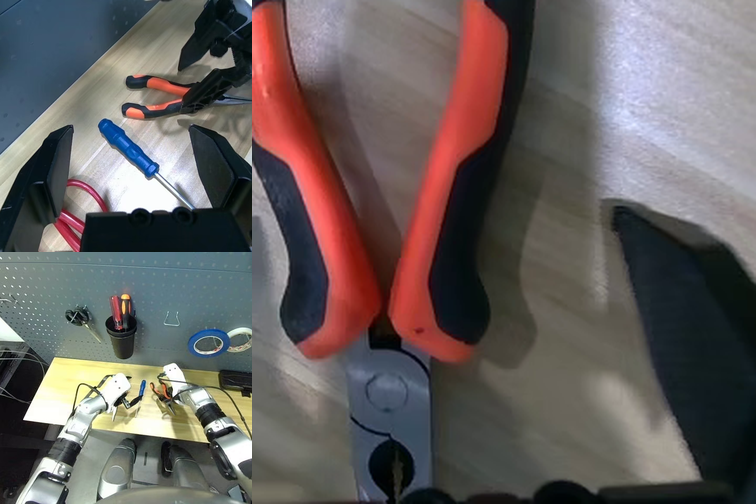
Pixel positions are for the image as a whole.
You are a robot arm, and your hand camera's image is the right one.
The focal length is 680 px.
How far is the pliers at <301, 151> from me, looking through this camera, in cm?
11.7
which one is more distant the surface at <408, 118> or the surface at <706, 498>
surface at <408, 118>
What's the distance from my viewpoint to the surface at <272, 191>, in cm?
11.9
